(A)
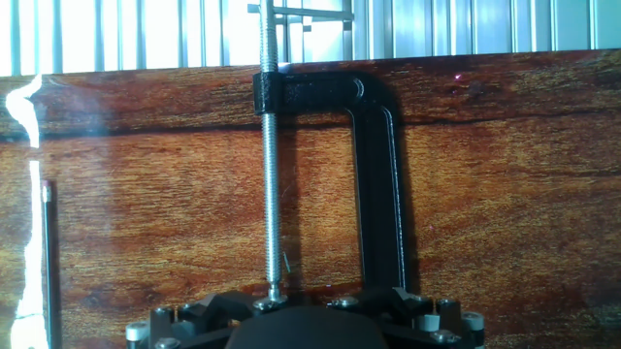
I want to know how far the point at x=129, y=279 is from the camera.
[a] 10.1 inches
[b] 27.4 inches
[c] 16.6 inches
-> [c] 16.6 inches
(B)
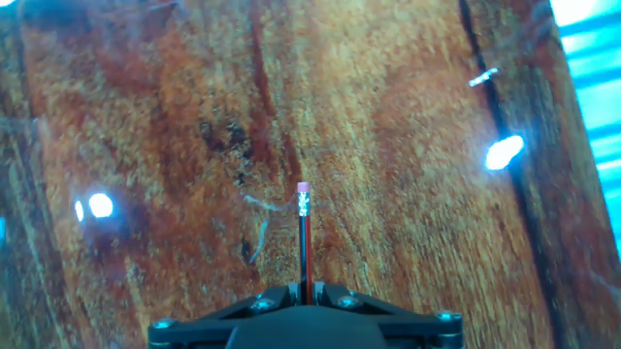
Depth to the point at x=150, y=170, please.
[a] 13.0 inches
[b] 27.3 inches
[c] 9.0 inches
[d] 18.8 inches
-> [a] 13.0 inches
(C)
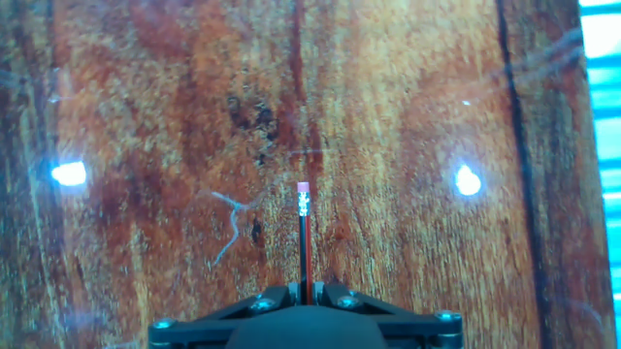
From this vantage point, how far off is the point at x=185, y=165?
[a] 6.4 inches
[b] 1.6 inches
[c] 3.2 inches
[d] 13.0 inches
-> [d] 13.0 inches
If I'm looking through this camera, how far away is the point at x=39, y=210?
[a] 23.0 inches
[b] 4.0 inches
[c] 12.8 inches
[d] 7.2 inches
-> [c] 12.8 inches
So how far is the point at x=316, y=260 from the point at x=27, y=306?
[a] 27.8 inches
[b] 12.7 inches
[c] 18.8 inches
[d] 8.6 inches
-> [d] 8.6 inches
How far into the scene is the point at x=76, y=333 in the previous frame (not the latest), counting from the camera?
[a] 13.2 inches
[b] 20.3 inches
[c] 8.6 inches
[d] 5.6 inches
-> [a] 13.2 inches
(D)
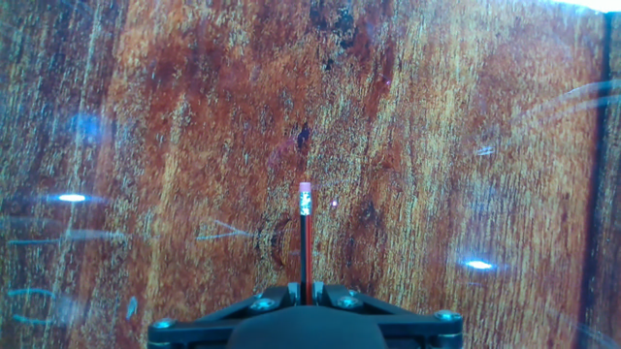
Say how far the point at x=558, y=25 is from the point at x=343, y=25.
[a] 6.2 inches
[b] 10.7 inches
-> [a] 6.2 inches
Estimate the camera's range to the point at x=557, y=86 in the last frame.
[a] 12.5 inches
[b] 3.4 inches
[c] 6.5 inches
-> [a] 12.5 inches
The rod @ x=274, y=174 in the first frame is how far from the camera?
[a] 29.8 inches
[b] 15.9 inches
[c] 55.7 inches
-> [b] 15.9 inches
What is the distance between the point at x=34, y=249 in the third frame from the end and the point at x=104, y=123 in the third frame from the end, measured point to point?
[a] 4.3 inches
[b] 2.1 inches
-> [a] 4.3 inches
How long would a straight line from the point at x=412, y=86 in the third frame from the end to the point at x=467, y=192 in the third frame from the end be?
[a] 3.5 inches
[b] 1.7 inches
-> [a] 3.5 inches
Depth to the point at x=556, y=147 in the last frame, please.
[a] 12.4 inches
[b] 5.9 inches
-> [a] 12.4 inches
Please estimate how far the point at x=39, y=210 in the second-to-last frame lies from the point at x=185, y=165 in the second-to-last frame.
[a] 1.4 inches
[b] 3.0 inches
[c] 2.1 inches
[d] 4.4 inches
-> [d] 4.4 inches
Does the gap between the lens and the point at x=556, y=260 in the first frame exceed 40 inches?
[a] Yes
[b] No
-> [b] No
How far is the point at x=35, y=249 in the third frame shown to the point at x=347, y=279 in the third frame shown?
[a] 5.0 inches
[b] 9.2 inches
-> [b] 9.2 inches
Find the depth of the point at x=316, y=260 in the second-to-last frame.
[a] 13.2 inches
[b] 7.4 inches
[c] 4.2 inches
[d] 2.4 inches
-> [a] 13.2 inches
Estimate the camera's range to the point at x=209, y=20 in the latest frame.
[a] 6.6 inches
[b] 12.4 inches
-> [b] 12.4 inches
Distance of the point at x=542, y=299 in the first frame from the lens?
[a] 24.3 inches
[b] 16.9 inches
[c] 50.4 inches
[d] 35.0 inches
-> [b] 16.9 inches
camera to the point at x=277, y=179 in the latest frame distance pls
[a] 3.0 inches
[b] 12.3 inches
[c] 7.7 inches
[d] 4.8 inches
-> [b] 12.3 inches
